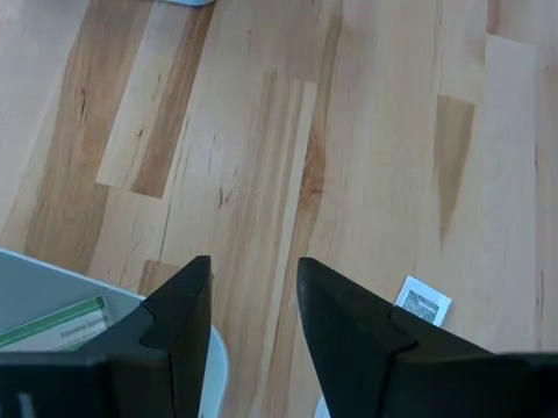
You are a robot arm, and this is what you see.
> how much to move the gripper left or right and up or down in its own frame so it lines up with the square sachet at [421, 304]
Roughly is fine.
Move 12 cm right and 9 cm down.
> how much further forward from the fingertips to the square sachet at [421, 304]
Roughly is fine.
11 cm forward.
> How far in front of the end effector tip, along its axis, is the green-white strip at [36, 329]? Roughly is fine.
Around 8 cm to go.
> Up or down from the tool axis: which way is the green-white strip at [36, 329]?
Go down.
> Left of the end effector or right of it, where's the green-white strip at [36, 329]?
Left, as far as I can tell.
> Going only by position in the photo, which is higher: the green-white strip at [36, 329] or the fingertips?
In the photo, the fingertips appear higher than the green-white strip at [36, 329].
